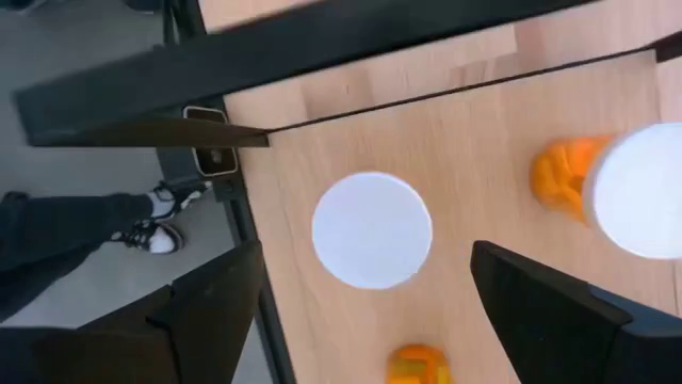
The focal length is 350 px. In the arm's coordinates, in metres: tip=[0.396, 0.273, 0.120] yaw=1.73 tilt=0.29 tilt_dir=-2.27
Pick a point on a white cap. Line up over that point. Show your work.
White cap: at (633, 186)
Spot straight below the gripper: (387, 208)
Gap right in the image ≈ 0.080 m
Gap up in the image ≈ 0.022 m
Image right, in the arm's axes = (cos(yaw), sin(yaw)) = (cos(1.73), sin(1.73)) = (-0.159, 0.987)
Image up, in the arm's axes = (-sin(yaw), cos(yaw)) = (-0.987, -0.159)
Move = gap right × image right + gap up × image up = 0.080 × (-0.159, 0.987) + 0.022 × (-0.987, -0.159) = (-0.034, 0.075) m
Goal = tip + move = (0.396, 0.273) + (-0.034, 0.075) = (0.362, 0.348) m
Distance to move = √((-0.034)² + 0.075²) = 0.082 m
Lined up to begin with (within 0.02 m)? 0.082 ≥ 0.02, so no
